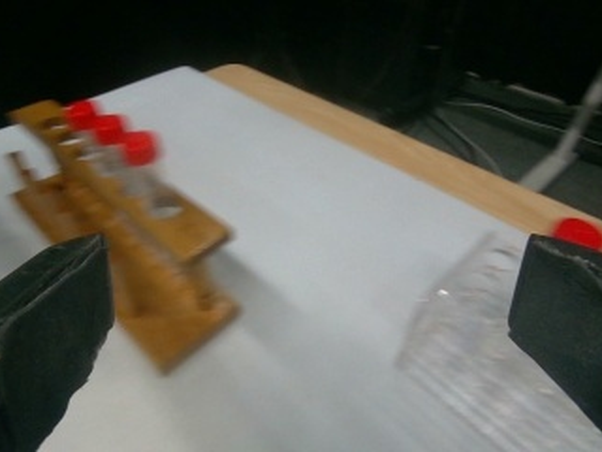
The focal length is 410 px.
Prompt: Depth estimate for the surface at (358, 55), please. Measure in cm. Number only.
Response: 150.8

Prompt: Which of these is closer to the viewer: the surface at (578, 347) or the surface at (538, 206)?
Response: surface at (578, 347)

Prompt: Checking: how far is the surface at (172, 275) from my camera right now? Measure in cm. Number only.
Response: 29.5

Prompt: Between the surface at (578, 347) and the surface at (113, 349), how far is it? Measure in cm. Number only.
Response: 26.8

